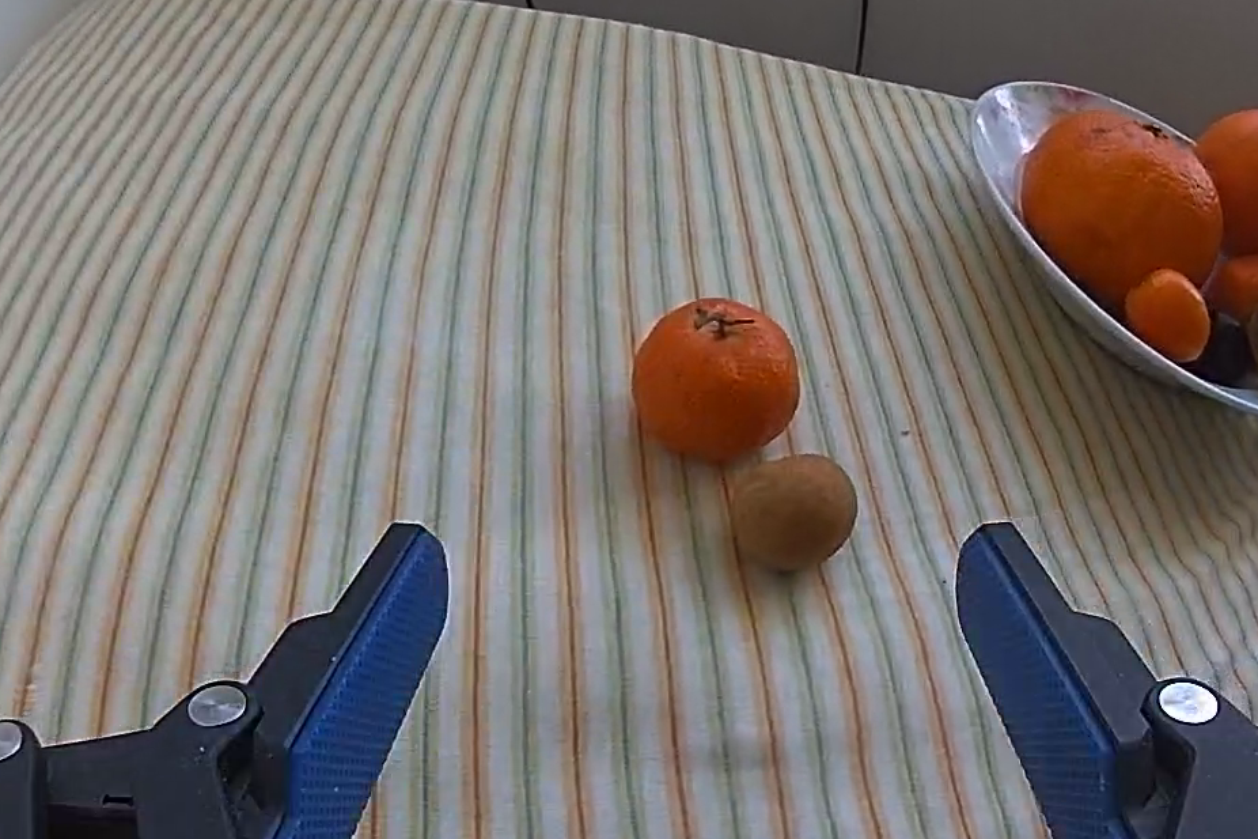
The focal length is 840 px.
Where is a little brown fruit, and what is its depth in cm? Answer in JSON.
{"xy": [792, 513], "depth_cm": 16.6}
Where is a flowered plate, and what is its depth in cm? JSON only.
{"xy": [997, 129], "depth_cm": 28.8}
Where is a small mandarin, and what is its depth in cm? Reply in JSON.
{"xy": [715, 380], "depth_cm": 17.6}
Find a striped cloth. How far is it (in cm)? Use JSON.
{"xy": [243, 295], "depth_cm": 19.0}
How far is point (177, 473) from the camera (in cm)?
15.2
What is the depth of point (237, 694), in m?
0.07
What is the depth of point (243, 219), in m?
0.21
